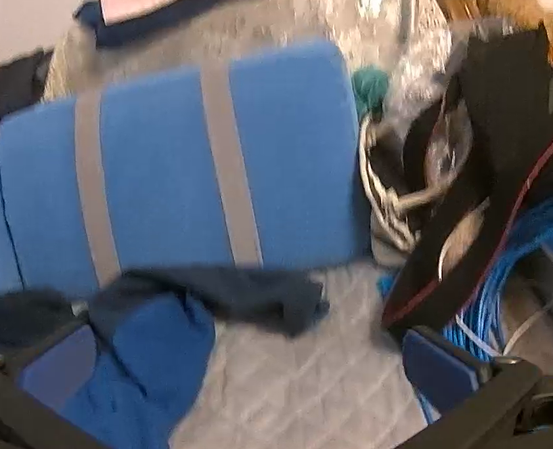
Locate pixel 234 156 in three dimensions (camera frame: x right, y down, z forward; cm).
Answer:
(-6.2, -10.2, 72.3)

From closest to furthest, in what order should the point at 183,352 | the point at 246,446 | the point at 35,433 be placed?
the point at 35,433
the point at 246,446
the point at 183,352

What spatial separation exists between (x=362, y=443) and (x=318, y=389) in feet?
0.314

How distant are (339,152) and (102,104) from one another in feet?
1.270

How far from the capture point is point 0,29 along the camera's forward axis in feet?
3.112

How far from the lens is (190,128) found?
28.41 inches

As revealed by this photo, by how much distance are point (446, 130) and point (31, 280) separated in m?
0.711

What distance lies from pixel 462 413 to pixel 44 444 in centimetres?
6.4

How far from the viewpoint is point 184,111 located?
0.722 meters

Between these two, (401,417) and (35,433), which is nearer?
(35,433)

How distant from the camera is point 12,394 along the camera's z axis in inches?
2.76

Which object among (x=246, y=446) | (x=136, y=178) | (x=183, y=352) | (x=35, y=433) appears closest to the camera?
(x=35, y=433)

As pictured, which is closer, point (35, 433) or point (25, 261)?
point (35, 433)

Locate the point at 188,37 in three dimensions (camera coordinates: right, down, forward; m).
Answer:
(-0.152, -0.325, 0.795)

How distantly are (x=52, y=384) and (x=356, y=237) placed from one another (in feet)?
2.201

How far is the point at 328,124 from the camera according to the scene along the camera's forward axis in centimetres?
72.1

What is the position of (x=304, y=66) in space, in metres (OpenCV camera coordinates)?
(0.044, -0.240, 0.717)

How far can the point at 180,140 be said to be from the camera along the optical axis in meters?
0.723

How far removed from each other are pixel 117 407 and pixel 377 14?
73.6 cm

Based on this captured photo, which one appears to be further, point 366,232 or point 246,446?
point 366,232

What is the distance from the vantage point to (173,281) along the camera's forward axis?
2.183 ft

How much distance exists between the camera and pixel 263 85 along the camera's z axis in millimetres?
717

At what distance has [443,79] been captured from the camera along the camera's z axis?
0.666 metres
